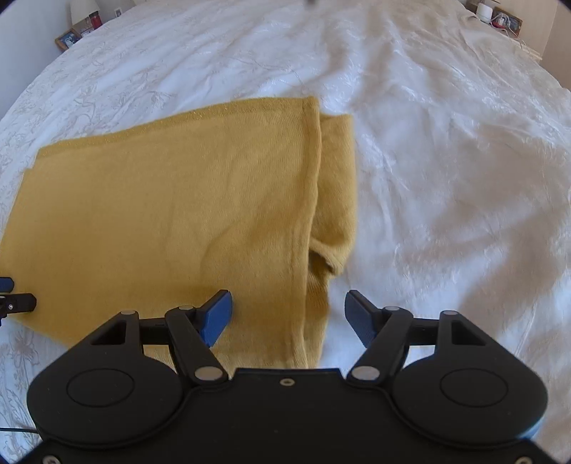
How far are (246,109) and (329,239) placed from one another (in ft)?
0.526

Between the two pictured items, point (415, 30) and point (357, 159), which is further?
point (415, 30)

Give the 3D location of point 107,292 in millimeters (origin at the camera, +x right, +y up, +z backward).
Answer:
(-143, -46, -168)

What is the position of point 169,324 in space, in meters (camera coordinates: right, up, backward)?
(-0.041, -0.031, -0.080)

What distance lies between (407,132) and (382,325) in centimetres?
20.6

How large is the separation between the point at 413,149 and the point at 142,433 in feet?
0.854

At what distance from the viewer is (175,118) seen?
24.9 centimetres

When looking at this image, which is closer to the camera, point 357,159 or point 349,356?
point 349,356

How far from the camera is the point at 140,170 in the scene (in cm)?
22.3

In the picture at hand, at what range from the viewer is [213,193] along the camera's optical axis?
0.200 meters

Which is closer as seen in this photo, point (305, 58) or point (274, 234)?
point (274, 234)

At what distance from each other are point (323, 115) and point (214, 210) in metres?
0.137

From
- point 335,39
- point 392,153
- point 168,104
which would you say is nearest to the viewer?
point 392,153

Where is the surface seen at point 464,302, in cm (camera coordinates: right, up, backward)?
(11.9, -4.6, -14.6)

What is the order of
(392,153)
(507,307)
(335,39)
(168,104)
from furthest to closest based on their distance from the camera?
(335,39) → (168,104) → (392,153) → (507,307)

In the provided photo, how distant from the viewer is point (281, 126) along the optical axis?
0.746ft

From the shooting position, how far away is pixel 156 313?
6.29 inches

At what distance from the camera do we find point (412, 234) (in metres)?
0.178

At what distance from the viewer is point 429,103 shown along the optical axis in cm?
24.6

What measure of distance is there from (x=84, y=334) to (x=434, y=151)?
1.126 feet

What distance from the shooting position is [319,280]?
0.164m

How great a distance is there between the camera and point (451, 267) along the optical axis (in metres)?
0.159

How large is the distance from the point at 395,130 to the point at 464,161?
74mm
